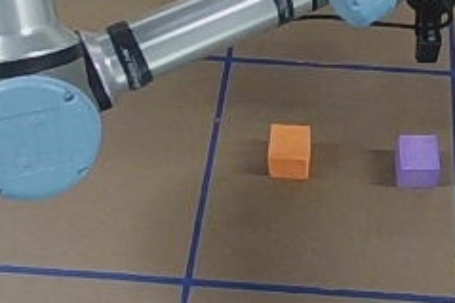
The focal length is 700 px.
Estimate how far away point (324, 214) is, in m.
1.08
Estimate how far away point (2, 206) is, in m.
1.09
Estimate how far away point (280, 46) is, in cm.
126.4
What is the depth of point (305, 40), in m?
1.27
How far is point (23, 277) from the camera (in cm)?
102.4
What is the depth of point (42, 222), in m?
1.07
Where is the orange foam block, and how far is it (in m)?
(290, 145), 1.076 m
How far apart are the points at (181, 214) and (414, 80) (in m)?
0.45
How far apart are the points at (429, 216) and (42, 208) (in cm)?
59.6
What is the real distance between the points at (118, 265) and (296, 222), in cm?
26.7
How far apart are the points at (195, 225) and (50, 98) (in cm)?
51.5
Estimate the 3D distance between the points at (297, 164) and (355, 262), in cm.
16.9
